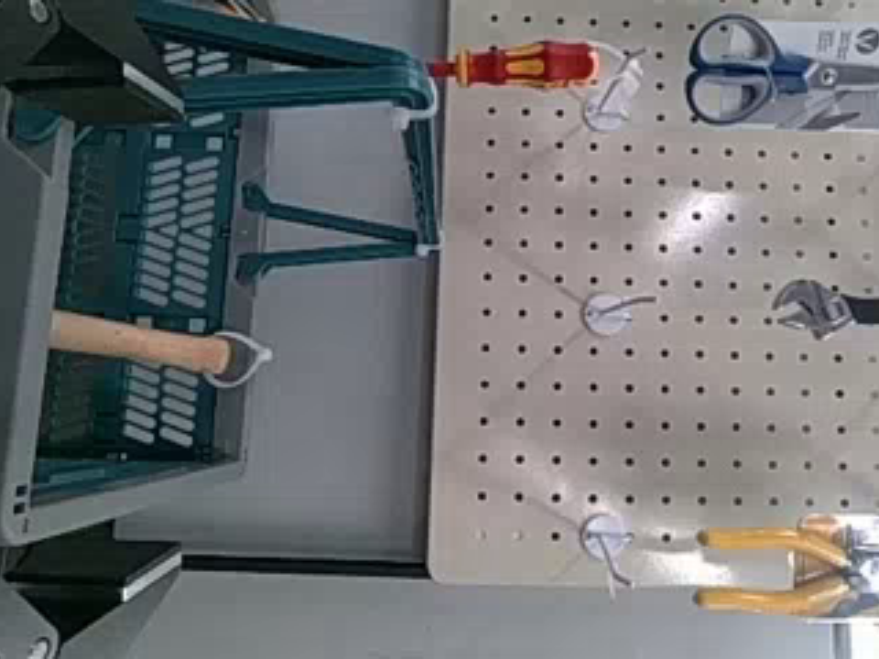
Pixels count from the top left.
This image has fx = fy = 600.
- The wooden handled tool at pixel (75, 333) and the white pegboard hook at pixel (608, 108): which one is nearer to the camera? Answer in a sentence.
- Comparing how far the wooden handled tool at pixel (75, 333) and the white pegboard hook at pixel (608, 108) are from the camera, the nearer is the wooden handled tool.
